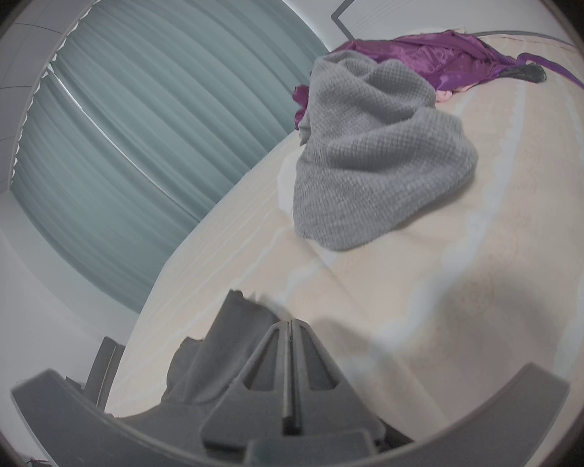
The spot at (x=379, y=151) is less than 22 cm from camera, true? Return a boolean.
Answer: True
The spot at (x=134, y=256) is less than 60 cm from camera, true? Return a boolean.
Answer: False
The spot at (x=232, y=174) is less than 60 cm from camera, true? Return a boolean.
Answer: False
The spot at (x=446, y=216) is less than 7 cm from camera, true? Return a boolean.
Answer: False
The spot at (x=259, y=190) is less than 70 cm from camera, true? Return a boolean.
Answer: True
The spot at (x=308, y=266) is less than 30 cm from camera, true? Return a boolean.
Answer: True
